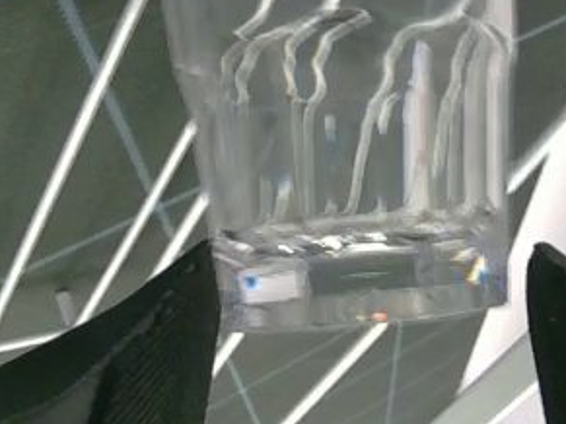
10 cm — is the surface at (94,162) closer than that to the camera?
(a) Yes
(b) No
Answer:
(b)
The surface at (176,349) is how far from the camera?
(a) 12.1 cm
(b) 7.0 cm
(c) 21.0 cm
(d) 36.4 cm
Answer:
(a)
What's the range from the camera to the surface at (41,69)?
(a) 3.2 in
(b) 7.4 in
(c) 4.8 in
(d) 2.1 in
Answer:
(b)
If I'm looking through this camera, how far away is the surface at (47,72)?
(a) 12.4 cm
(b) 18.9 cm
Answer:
(b)
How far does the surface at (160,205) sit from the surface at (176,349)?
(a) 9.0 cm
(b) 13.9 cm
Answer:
(b)
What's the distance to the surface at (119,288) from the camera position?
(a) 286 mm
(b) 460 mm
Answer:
(a)
